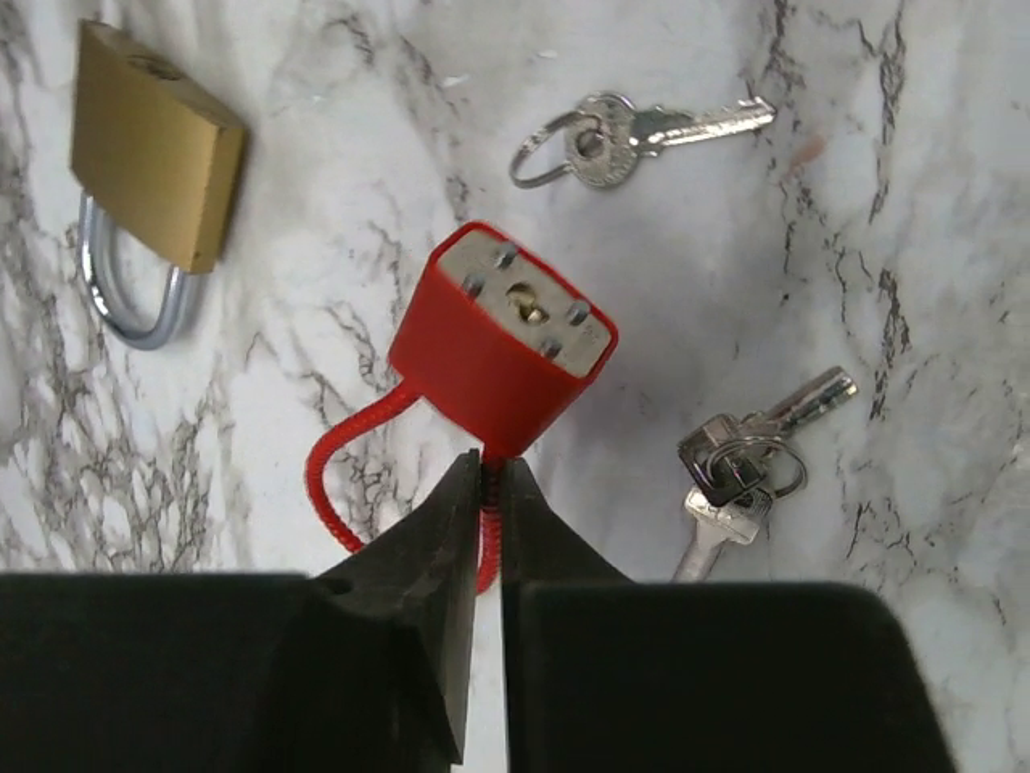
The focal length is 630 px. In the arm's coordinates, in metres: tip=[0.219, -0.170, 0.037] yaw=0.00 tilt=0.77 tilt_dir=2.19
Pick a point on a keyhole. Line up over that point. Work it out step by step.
Keyhole: pixel (525, 305)
Where the gripper would land: (542, 441)
Offset right in the picture ≈ 0.023 m (measured parallel to the ground, though from here the point appears left of the landing spot)
Offset up in the picture ≈ 0.044 m
Picture right, in the arm's axes = (cos(yaw), sin(yaw)) = (cos(0.00), sin(0.00)) = (1.000, 0.000)
Picture up, in the arm's axes = (-sin(yaw), cos(yaw)) = (0.000, 1.000)
Move = offset right × picture right + offset up × picture up = 0.023 × (1.000, 0.000) + 0.044 × (0.000, 1.000) = (0.023, 0.044) m
New position = tip + move = (0.219, -0.170) + (0.023, 0.044) = (0.242, -0.126) m
Length of the move = √(0.023² + 0.044²) = 0.050 m
Lined up already (within 0.02 m)? 0.050 ≥ 0.02, so no
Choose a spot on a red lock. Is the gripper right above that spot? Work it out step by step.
Red lock: pixel (502, 347)
Where the gripper would land: (542, 441)
Offset right in the picture ≈ 0.022 m (measured parallel to the ground, though from here the point appears left of the landing spot)
Offset up in the picture ≈ 0.038 m
Picture right, in the arm's axes = (cos(yaw), sin(yaw)) = (cos(0.00), sin(0.00)) = (1.000, 0.000)
Picture up, in the arm's axes = (-sin(yaw), cos(yaw)) = (0.000, 1.000)
Move = offset right × picture right + offset up × picture up = 0.022 × (1.000, 0.000) + 0.038 × (0.000, 1.000) = (0.022, 0.038) m
New position = tip + move = (0.219, -0.170) + (0.022, 0.038) = (0.241, -0.132) m
Length of the move = √(0.022² + 0.038²) = 0.044 m
Lined up (within 0.02 m)? 0.044 ≥ 0.02, so no
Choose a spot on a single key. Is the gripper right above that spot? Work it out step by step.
Single key: pixel (644, 132)
Where the gripper would land: (542, 441)
Offset right in the picture ≈ 0.025 m
Offset up in the picture ≈ 0.076 m
Picture right, in the arm's axes = (cos(yaw), sin(yaw)) = (cos(0.00), sin(0.00)) = (1.000, 0.000)
Picture up, in the arm's axes = (-sin(yaw), cos(yaw)) = (0.000, 1.000)
Move = offset right × picture right + offset up × picture up = 0.025 × (1.000, 0.000) + 0.076 × (0.000, 1.000) = (0.025, 0.076) m
New position = tip + move = (0.219, -0.170) + (0.025, 0.076) = (0.244, -0.094) m
Length of the move = √(0.025² + 0.076²) = 0.080 m
Lined up (within 0.02 m)? 0.080 ≥ 0.02, so no
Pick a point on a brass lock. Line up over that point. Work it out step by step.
Brass lock: pixel (158, 153)
Where the gripper would land: (542, 441)
Offset right in the picture ≈ -0.120 m
Offset up in the picture ≈ 0.077 m
Picture right, in the arm's axes = (cos(yaw), sin(yaw)) = (cos(0.00), sin(0.00)) = (1.000, 0.000)
Picture up, in the arm's axes = (-sin(yaw), cos(yaw)) = (0.000, 1.000)
Move = offset right × picture right + offset up × picture up = -0.120 × (1.000, 0.000) + 0.077 × (0.000, 1.000) = (-0.120, 0.077) m
New position = tip + move = (0.219, -0.170) + (-0.120, 0.077) = (0.099, -0.093) m
Length of the move = √((-0.120)² + 0.077²) = 0.143 m
Lined up already (within 0.02 m)? 0.143 ≥ 0.02, so no
